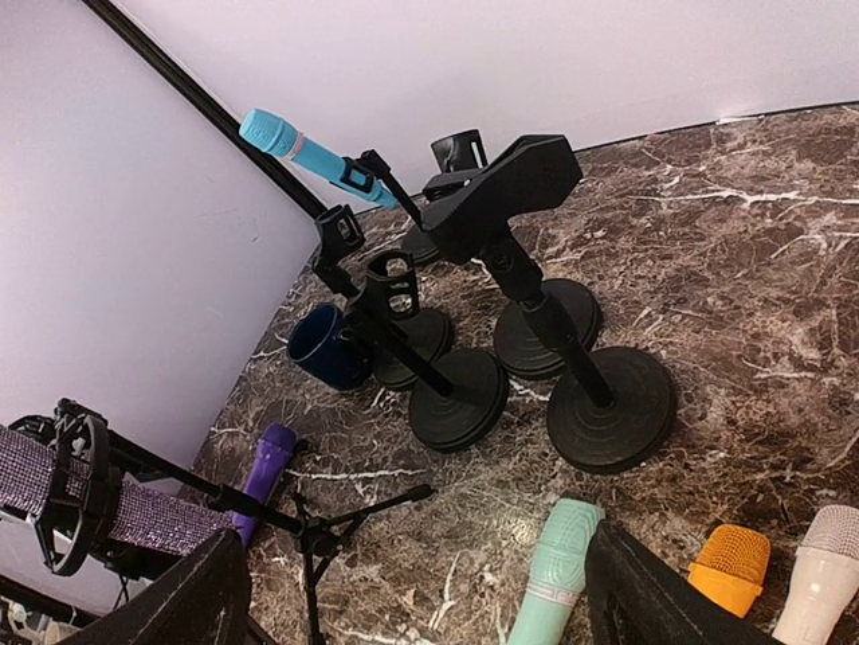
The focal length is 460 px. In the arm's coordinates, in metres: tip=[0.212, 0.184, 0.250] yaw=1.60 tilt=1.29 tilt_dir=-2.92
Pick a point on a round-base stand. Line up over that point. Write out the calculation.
Round-base stand: pixel (610, 440)
Spot straight below the gripper: (637, 619)
Gap right in the image ~ 0.012 m, ignoring height (the point only appears left of the landing spot because of the viewpoint)
Gap up in the image ~ 0.134 m
Image right, in the arm's axes = (cos(yaw), sin(yaw)) = (cos(1.60), sin(1.60)) = (-0.029, 1.000)
Image up, in the arm's axes = (-sin(yaw), cos(yaw)) = (-1.000, -0.029)
Move = gap right * image right + gap up * image up = 0.012 * (-0.029, 1.000) + 0.134 * (-1.000, -0.029) = (-0.134, 0.008) m
Target = tip + move = (0.212, 0.184) + (-0.134, 0.008) = (0.078, 0.192) m
Distance to move = sqrt((-0.134)**2 + 0.008**2) = 0.134 m
Lined up before the move (within 0.02 m)? 0.134 >= 0.02, so no
